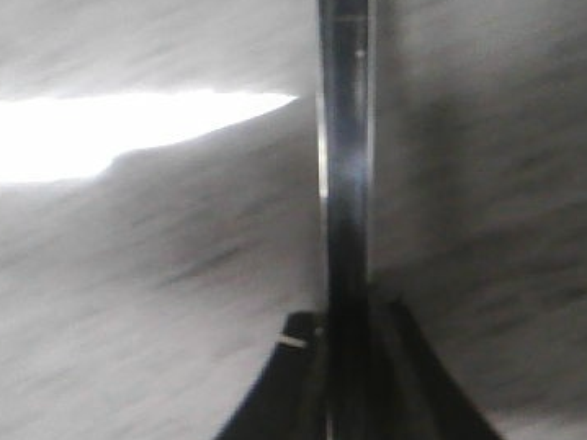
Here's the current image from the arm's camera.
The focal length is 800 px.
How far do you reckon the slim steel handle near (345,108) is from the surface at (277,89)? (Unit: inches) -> 0.4
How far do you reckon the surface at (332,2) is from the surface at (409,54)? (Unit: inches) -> 0.5
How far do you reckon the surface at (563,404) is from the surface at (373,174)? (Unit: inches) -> 1.9
